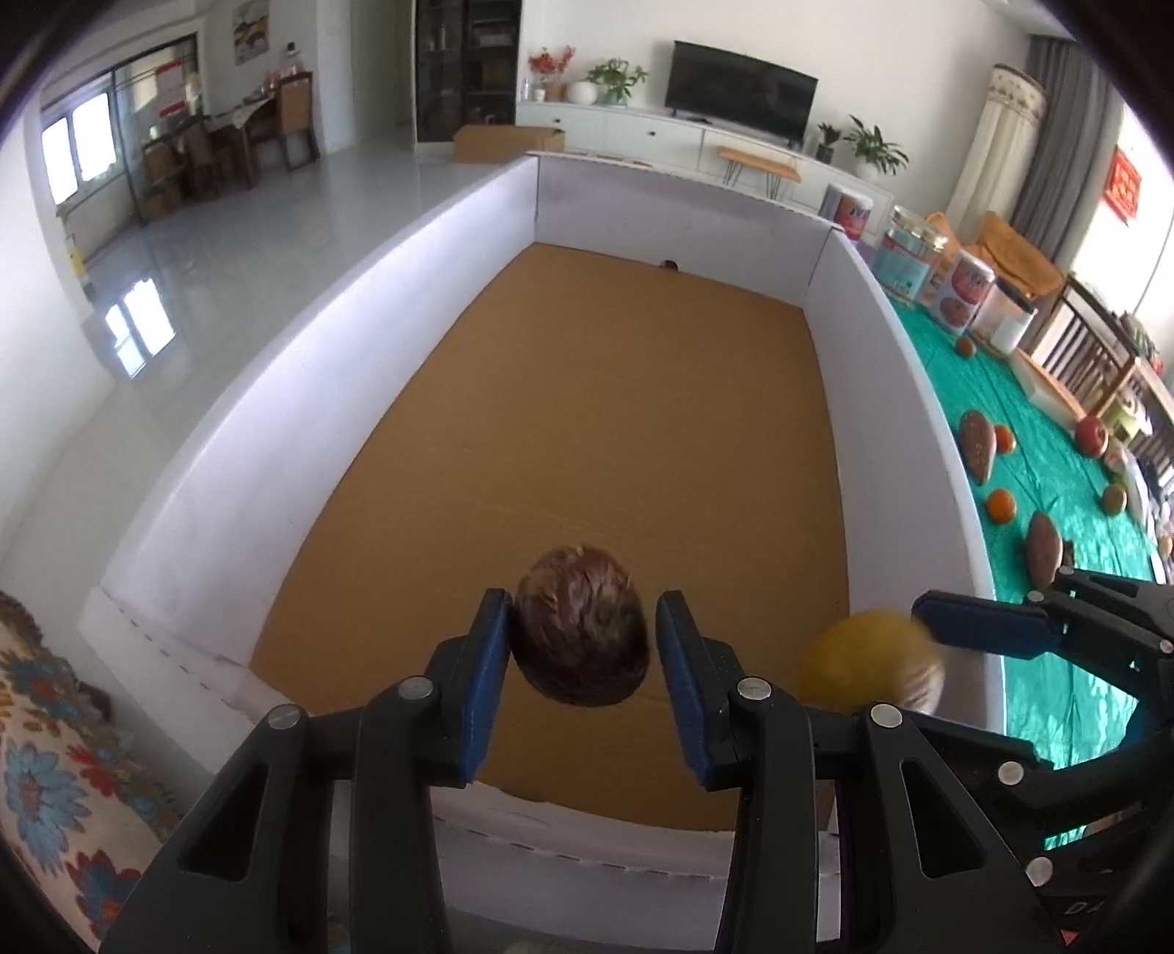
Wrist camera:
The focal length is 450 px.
<question>The shrivelled dark fruit at (577, 634): how wide in cm?</question>
<answer>3.2cm</answer>
